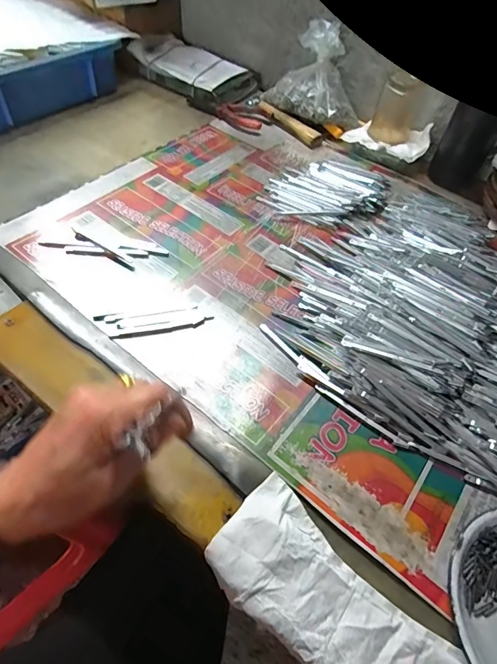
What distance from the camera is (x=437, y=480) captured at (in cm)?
32.0

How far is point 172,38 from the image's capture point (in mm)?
721

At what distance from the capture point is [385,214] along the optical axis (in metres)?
0.51

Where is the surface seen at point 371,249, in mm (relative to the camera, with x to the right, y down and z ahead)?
(143, -96, 461)

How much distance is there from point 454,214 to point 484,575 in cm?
40.8

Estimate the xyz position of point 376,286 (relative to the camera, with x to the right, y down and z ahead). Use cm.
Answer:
(13.1, -4.7, 40.4)

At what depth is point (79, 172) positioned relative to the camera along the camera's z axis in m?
0.54

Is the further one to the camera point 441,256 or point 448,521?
point 441,256

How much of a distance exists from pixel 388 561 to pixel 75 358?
11.86 inches

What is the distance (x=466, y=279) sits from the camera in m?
0.40

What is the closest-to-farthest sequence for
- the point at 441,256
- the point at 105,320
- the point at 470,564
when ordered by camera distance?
the point at 470,564 → the point at 105,320 → the point at 441,256

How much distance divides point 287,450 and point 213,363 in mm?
104

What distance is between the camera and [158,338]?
38.2 cm

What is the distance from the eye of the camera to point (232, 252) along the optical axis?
461mm

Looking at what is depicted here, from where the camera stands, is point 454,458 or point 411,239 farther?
point 411,239

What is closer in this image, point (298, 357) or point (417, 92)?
point (298, 357)

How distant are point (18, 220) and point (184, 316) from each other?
24.7cm

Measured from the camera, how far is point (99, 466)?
225mm

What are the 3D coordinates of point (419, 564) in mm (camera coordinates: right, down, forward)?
(122, 165, 281)

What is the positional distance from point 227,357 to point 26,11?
0.68 meters

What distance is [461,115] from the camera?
20.28 inches

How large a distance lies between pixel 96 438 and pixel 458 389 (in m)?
0.30

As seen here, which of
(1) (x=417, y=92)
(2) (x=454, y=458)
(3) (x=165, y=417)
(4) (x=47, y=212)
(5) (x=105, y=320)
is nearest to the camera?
(3) (x=165, y=417)
